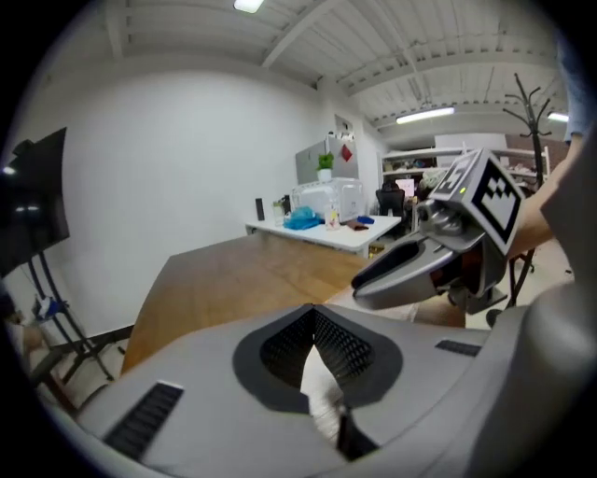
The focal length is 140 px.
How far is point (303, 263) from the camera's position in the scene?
1.311 feet

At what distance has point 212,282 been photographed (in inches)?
12.63

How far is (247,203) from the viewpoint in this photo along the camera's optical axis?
124.0 cm

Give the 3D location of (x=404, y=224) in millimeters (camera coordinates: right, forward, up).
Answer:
(1925, 2446, 210)

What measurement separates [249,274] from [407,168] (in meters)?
3.87

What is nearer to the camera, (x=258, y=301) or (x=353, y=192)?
(x=258, y=301)

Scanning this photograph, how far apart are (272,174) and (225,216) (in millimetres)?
632

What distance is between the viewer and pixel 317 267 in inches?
14.64

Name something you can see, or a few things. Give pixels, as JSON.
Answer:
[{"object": "bag", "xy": [322, 383]}]

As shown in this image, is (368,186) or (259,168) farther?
(368,186)

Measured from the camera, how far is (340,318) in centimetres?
8.0

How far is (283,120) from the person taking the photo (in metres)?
1.31

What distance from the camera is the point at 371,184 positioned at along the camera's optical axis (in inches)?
107.16

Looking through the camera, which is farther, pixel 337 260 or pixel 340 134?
pixel 340 134

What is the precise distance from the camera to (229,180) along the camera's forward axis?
1.10 metres

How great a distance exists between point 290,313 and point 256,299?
0.679ft

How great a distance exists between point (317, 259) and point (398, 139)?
418.6cm

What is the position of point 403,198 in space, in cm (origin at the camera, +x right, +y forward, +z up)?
(157.9, 199.5, 60.0)
